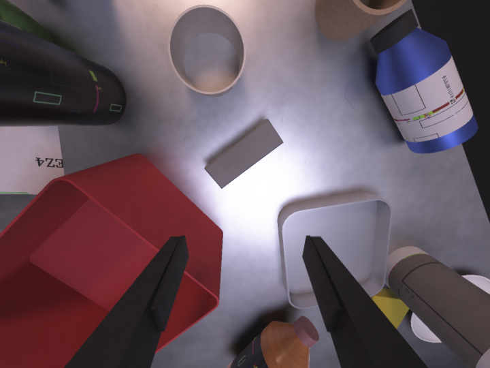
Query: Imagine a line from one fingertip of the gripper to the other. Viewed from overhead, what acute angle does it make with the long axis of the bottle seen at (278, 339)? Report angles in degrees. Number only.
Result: 53
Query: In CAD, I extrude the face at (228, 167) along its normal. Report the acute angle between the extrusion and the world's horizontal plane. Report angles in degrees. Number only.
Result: 90
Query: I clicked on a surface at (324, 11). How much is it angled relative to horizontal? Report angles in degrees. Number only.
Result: 88
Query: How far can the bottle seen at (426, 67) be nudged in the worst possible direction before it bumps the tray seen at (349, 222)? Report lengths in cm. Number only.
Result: 5.6
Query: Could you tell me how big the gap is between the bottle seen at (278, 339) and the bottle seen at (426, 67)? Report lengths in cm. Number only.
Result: 23.8
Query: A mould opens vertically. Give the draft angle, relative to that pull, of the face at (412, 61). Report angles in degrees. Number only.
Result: 49
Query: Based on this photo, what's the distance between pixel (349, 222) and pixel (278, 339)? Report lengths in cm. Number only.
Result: 17.3
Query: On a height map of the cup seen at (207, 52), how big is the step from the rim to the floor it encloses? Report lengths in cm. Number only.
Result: 3.3
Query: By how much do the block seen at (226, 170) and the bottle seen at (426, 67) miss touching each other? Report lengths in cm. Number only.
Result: 10.0
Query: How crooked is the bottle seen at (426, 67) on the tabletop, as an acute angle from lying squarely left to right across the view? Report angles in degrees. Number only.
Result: 50
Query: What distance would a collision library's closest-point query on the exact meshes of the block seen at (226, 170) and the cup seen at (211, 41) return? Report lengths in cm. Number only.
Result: 4.1
